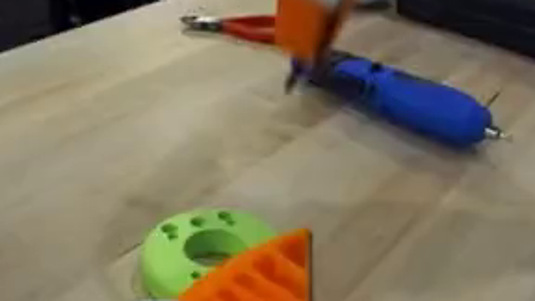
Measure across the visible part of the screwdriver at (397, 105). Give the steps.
Physical span ≈ 4.3 cm
Edges: (391, 122), (408, 75)
Span in the image = √((408 - 391)² + (122 - 75)²) = 50 px
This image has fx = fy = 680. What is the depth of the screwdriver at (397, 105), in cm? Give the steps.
Depth = focal length · physical span / span in the image = 680 · 4.3 / 50 = 58.5 cm
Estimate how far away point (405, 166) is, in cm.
55.9
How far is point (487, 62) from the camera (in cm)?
75.9
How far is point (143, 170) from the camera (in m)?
0.525
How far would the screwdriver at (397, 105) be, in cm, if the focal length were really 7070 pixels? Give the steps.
Depth = focal length · physical span / span in the image = 7070 · 4.3 / 50 = 608.0 cm
